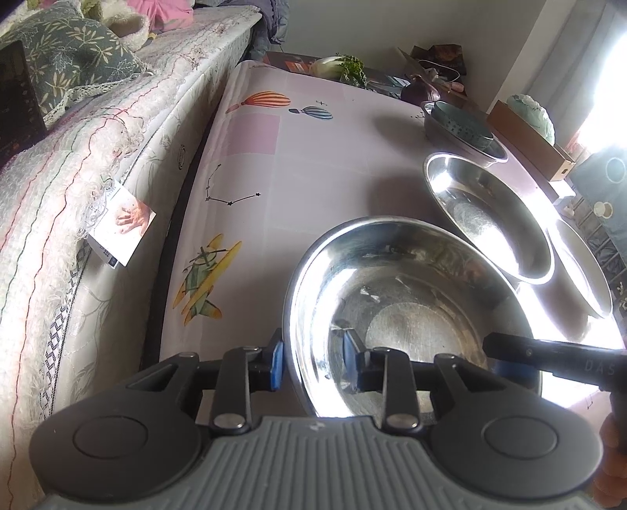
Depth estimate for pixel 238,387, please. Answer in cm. 7.4 cm, roughly.
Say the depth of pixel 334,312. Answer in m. It's roughly 0.183 m from the lens.
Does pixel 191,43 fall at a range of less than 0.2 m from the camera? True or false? False
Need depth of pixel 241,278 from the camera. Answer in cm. It's roughly 19.9 cm from the lens.
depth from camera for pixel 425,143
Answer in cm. That's 41.2 cm.
